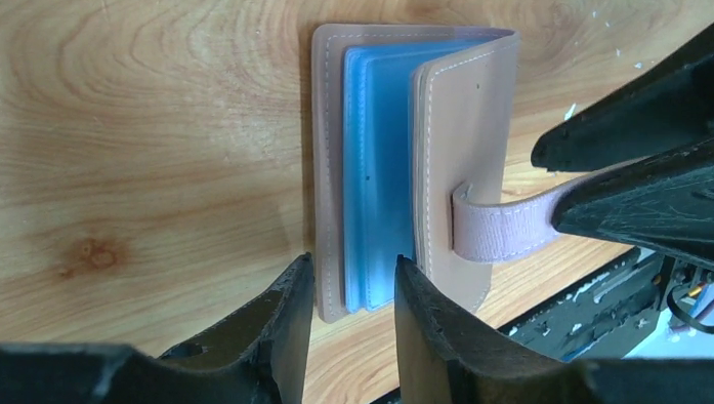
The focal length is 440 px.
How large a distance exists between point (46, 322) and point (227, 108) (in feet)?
0.248

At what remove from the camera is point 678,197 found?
112 mm

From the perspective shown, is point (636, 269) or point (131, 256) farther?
point (636, 269)

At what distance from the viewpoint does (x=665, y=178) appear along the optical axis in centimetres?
10.9

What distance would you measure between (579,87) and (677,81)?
9.2 centimetres

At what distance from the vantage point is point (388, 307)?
193 mm

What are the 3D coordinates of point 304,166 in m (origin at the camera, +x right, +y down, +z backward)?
(-0.017, -0.012, -0.146)

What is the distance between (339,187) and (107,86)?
71mm

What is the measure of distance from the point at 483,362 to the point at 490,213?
6.5 cm

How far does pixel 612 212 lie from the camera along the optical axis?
0.118 metres

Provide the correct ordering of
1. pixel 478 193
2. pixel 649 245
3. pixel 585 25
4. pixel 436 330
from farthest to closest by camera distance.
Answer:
pixel 585 25, pixel 478 193, pixel 649 245, pixel 436 330

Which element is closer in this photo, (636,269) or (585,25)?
(585,25)

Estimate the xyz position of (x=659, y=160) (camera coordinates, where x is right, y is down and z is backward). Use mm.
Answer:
(78, -11, -114)

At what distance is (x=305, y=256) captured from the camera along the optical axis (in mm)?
141

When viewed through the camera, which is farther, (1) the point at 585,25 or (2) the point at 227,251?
(1) the point at 585,25

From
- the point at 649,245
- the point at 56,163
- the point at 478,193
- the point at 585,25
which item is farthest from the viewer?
the point at 585,25

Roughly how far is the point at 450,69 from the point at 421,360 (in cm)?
7.5

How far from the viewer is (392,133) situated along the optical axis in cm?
14.0

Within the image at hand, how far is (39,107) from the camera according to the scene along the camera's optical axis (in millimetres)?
101

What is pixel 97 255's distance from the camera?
0.119 m

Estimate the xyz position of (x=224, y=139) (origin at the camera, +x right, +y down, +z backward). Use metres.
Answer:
(-0.038, -0.018, -0.128)

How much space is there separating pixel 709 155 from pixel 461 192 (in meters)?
0.062

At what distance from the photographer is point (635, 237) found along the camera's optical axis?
0.409 ft
